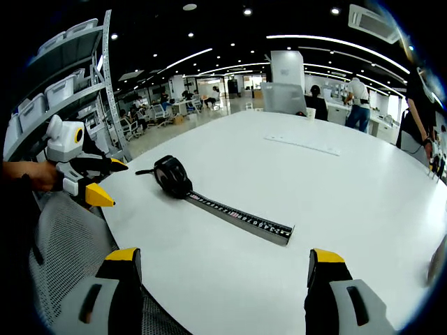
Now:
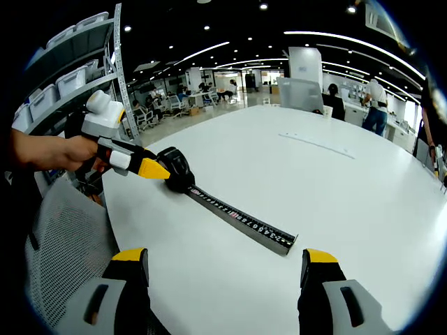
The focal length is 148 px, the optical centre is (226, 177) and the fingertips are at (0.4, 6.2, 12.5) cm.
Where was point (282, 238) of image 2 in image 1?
[281, 230]
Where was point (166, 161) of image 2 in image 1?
[165, 169]
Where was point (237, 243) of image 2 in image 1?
[238, 238]
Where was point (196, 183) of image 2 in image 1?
[194, 189]
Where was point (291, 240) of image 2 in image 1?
[289, 231]
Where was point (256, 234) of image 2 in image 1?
[256, 229]
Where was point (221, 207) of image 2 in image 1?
[221, 209]
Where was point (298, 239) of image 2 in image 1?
[295, 229]
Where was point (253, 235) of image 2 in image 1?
[253, 230]
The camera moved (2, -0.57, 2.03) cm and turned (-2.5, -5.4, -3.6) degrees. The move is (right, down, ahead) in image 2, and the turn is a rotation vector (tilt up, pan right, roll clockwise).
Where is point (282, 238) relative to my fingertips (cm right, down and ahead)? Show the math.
In image 1: (281, 230)
Lens distortion: too large to triangulate
Depth by eye ≈ 17.9 cm
Right of the camera ≈ 7.7 cm
Down from the camera ≈ 8.3 cm
From the fingertips = (right, down, depth) − fingertips = (7.7, 8.3, 17.9) − (0.4, 6.2, 12.5) = (7.3, 2.1, 5.4) cm
Would the fingertips close on that exact spot? no
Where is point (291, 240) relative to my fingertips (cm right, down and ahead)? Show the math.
In image 1: (289, 231)
Lens distortion: too large to triangulate
Depth by eye ≈ 17.3 cm
Right of the camera ≈ 8.8 cm
Down from the camera ≈ 8.5 cm
From the fingertips = (right, down, depth) − fingertips = (8.8, 8.5, 17.3) − (0.4, 6.2, 12.5) = (8.4, 2.3, 4.8) cm
Would the fingertips close on that exact spot? no
